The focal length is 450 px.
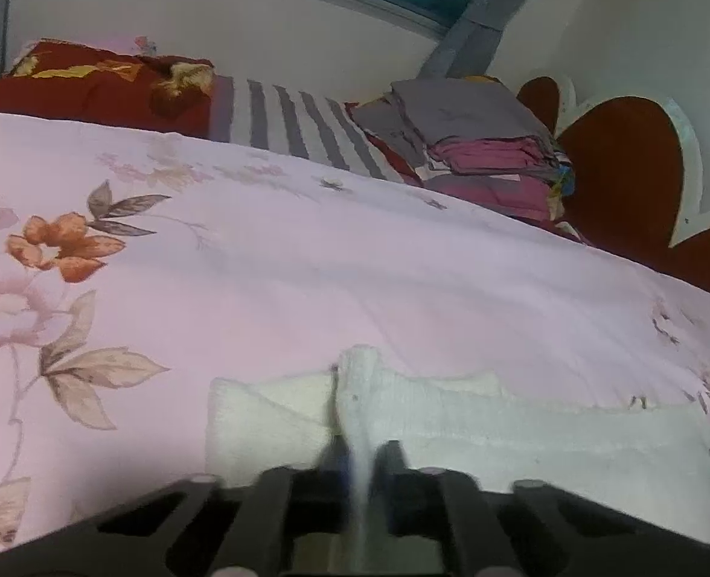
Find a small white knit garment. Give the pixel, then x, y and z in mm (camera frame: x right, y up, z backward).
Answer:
(530, 428), at (87, -68, -202)

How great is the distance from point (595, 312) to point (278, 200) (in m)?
0.277

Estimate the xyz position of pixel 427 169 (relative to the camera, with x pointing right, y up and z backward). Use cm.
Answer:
(20.0, 34.1, -123.2)

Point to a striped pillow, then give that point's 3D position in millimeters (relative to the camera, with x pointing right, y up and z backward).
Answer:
(300, 121), at (-166, 507, -1287)

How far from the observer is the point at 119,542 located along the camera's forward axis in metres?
0.059

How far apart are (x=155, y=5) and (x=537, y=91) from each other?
1.494 metres

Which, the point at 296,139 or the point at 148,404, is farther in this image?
the point at 296,139

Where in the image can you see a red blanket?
(89,85)

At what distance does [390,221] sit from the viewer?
1.024 feet

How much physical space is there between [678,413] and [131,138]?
45.9cm

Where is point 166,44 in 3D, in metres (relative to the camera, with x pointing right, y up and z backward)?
(-0.673, 0.896, -1.341)

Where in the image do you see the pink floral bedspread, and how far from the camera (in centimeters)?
(257,271), 21.7 centimeters

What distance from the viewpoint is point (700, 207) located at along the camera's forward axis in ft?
3.305

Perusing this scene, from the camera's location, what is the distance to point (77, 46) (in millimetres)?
958

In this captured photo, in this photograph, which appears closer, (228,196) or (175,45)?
(228,196)

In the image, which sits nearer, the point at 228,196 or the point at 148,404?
the point at 148,404

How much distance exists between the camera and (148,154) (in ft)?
0.868

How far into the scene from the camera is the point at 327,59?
5.092ft

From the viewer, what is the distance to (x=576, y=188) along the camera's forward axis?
140.0cm

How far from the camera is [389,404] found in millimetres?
178

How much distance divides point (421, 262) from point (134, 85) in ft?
2.973
